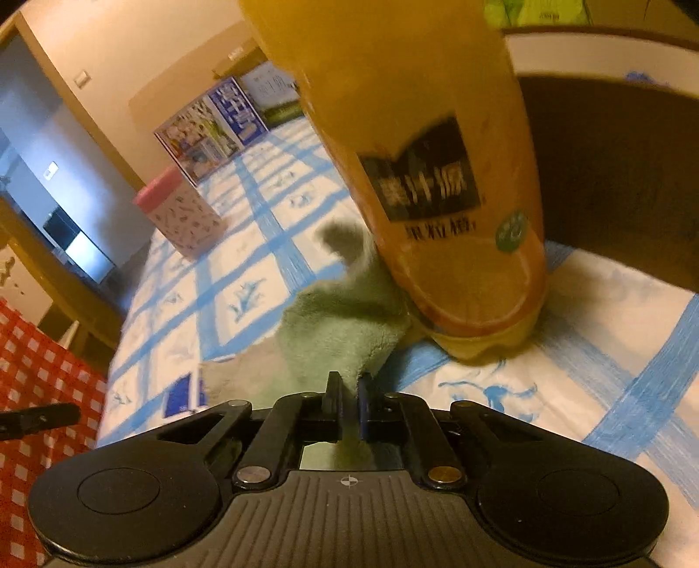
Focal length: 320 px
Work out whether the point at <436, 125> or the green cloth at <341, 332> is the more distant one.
green cloth at <341, 332>
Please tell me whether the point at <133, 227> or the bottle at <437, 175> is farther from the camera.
point at <133, 227>
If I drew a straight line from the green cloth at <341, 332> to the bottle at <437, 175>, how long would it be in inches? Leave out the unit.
4.0
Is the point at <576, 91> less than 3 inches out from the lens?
no
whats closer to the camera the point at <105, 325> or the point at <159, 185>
point at <159, 185>
